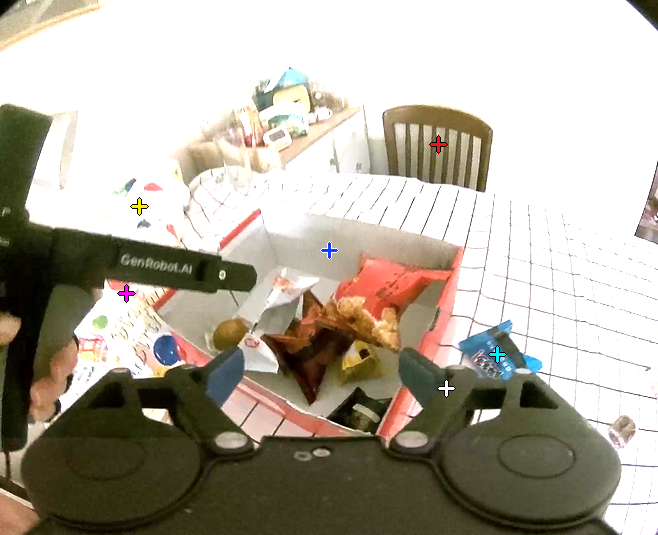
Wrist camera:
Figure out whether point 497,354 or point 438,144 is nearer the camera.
Point 497,354.
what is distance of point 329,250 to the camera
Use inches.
About 15.7 inches.
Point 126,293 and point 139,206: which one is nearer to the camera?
Point 126,293.
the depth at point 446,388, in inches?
About 3.1 inches.
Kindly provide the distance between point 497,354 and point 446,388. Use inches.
About 9.6 inches.
